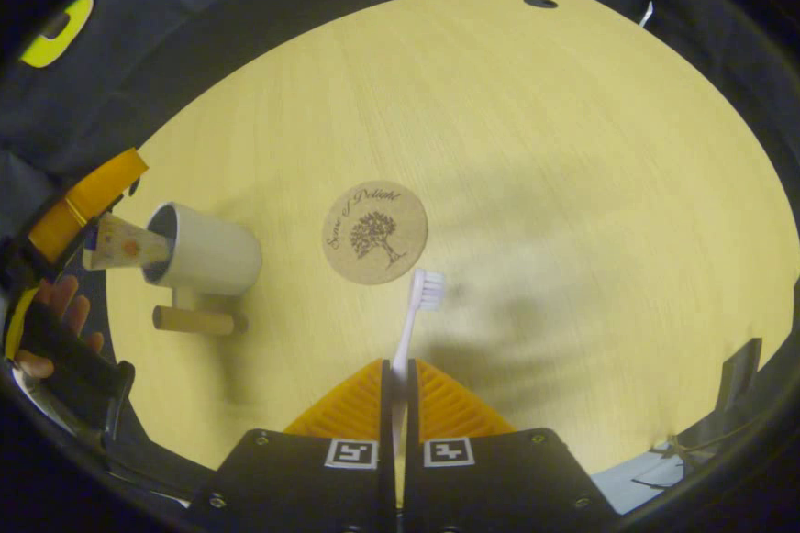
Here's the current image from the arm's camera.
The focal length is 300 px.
Question: Of the left or right border of the picture, which does the white cup sit nearer to?
[1] left [2] right
Answer: 1

Question: If we cropped this photo down to only its right half, would the white cup still be in it?
[1] no [2] yes
Answer: 1

